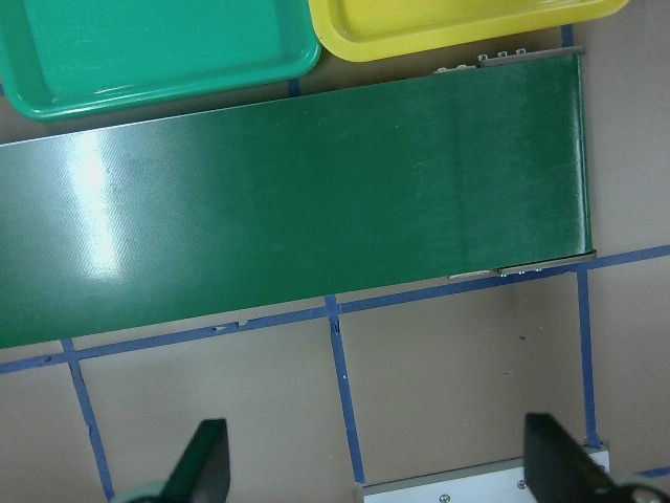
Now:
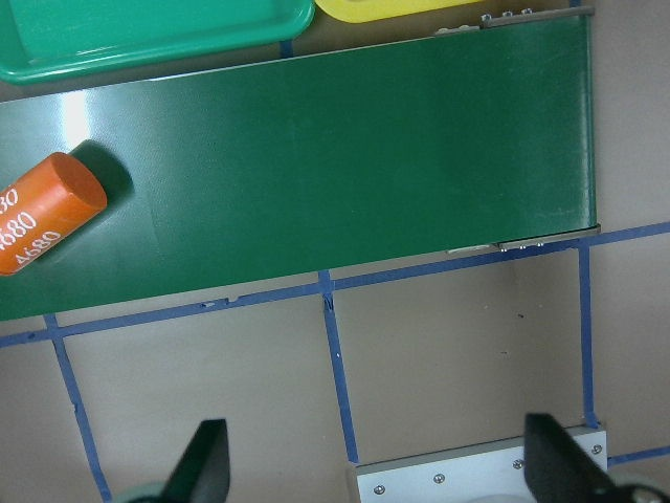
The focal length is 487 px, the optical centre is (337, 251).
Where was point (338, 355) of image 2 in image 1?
[345, 377]
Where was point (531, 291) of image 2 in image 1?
[531, 314]
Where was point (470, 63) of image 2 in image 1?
[468, 100]
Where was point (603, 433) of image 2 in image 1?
[605, 453]
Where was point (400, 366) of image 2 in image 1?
[405, 387]
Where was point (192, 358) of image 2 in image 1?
[203, 381]
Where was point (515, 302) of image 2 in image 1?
[516, 324]
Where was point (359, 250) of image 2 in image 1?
[364, 277]
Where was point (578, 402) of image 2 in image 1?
[580, 423]
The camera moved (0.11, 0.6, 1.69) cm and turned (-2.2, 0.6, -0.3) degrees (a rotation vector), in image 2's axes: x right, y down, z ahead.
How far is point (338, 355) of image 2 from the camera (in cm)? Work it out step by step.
Same point in image 1: (345, 377)
Lens distortion: small
Without the rotation = (345, 377) rotated by (2.2, -0.6, 0.3) degrees = (339, 357)
Parallax in y = 357 − 355 = 2 px, too small to triangulate
Depth ≈ 44.9 cm
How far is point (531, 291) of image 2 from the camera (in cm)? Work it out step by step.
Same point in image 1: (531, 314)
Lens distortion: small
Without the rotation = (531, 314) rotated by (2.2, -0.6, 0.3) degrees = (524, 296)
Parallax in x = 524 − 531 = -7 px, too small to triangulate
Depth ≈ 44.4 cm
